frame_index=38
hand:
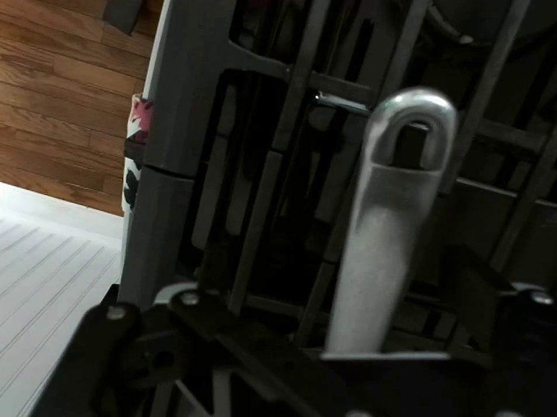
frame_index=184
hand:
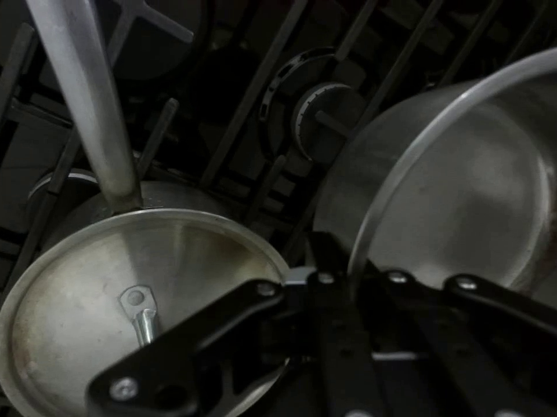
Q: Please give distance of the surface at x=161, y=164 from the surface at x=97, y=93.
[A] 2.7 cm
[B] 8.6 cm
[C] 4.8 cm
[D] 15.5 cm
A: D
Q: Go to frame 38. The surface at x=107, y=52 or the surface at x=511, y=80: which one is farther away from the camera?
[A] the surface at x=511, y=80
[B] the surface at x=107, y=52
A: B
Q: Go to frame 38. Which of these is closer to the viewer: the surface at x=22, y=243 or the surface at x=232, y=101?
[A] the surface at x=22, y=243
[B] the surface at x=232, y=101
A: B
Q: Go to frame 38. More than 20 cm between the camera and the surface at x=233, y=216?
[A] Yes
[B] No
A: A
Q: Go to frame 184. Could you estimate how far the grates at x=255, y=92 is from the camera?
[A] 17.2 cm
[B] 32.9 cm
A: B
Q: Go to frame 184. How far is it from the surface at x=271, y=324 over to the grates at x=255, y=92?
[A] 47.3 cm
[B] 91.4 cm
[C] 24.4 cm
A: C
